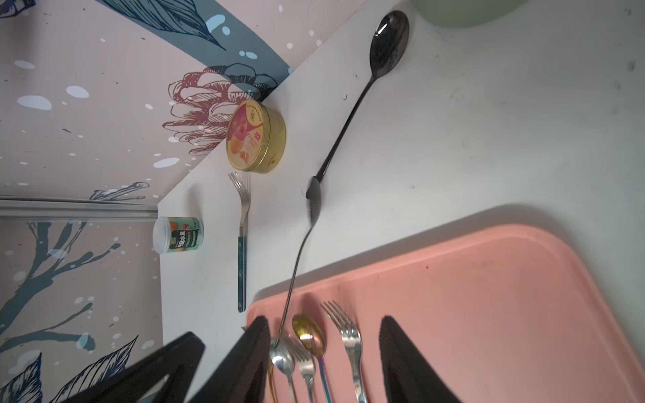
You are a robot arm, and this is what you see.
tool-frame move to the spoon seen at (307, 330): Left by 2 centimeters, down by 16 centimeters, forward by 11 centimeters.
the silver fork seen at (348, 329) forward separation from fingertips along the approach axis: 10 centimeters.
the pink rectangular tray seen at (493, 298) left-right relation to gripper: Right.
